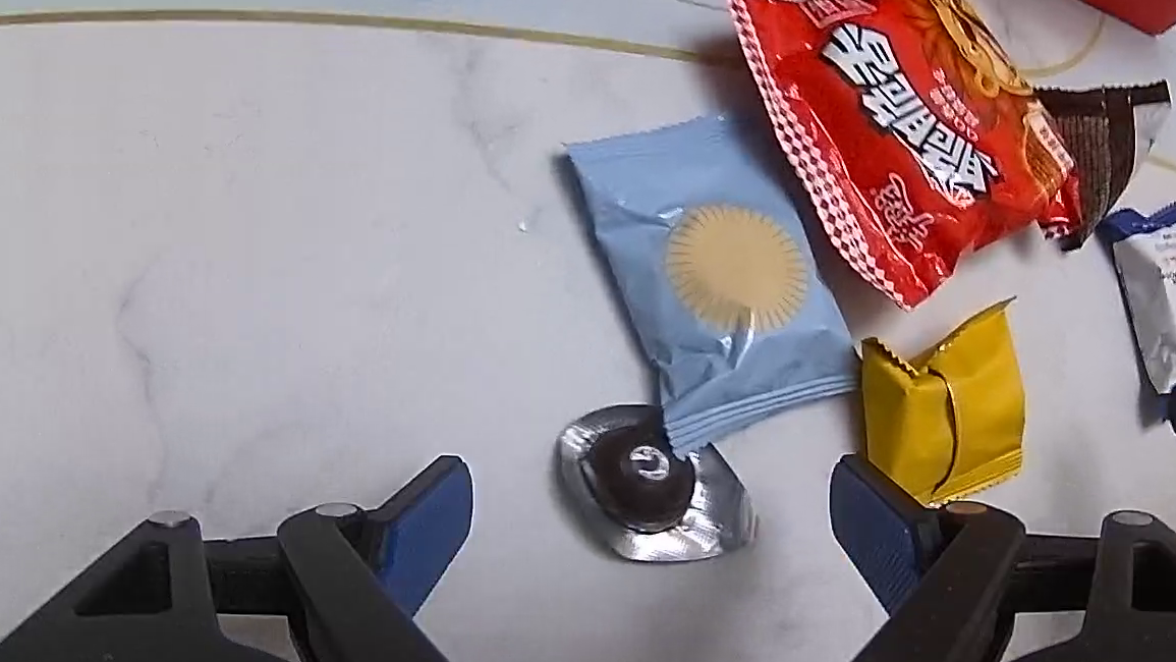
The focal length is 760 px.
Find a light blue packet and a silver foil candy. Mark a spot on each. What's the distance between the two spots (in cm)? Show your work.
Light blue packet: at (722, 279), depth ≈ 18.3 cm
Silver foil candy: at (649, 494), depth ≈ 17.3 cm
Offset across the image ≈ 5.3 cm
Depth offset = 18.3 - 17.3 = 1.0 cm
Distance = √(offset across the image² + depth offset²) = √(5.3² + 1.0²) = 5.4 cm
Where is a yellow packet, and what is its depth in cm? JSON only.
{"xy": [948, 401], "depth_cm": 18.7}
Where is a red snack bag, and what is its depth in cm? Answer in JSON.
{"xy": [905, 129], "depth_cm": 20.1}
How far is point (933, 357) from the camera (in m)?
0.190
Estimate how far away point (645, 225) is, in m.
0.189
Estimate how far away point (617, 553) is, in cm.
17.6
